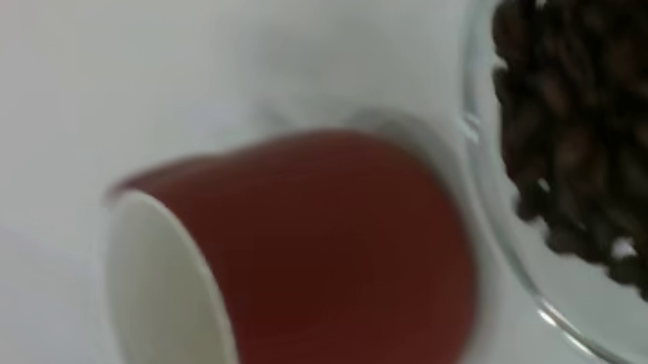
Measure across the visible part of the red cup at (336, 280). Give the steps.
Actual size ≈ 11.3 cm
Edge pixels: (111, 333), (471, 250)
Size in pixels = √((471 − 111)² + (333 − 250)²) = 369 px
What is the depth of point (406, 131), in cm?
34.7
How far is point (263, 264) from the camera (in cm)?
28.8
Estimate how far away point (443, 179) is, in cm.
33.9
